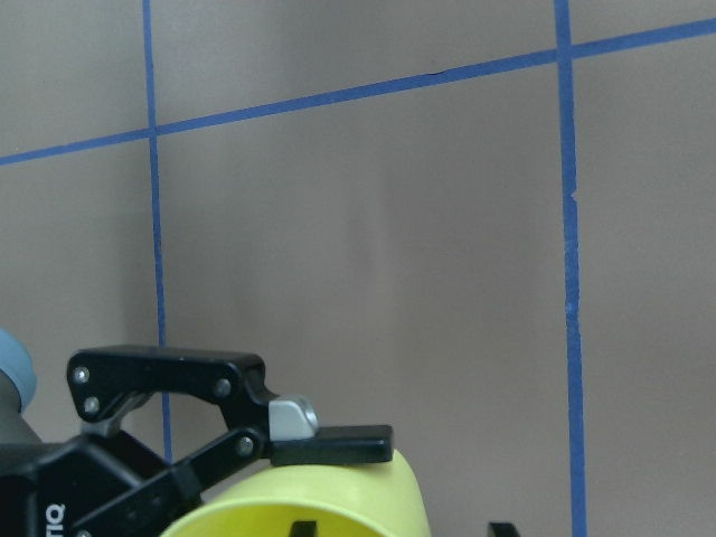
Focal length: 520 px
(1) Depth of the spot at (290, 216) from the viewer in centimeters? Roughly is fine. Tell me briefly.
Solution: Around 47 centimetres.
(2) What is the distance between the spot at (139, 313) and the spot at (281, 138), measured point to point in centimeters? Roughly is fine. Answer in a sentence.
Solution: The distance is about 25 centimetres.
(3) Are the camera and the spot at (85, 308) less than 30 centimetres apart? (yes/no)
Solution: No.
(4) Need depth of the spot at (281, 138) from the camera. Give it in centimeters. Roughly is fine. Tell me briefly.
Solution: About 48 centimetres.
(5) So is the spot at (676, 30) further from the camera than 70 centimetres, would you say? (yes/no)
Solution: No.
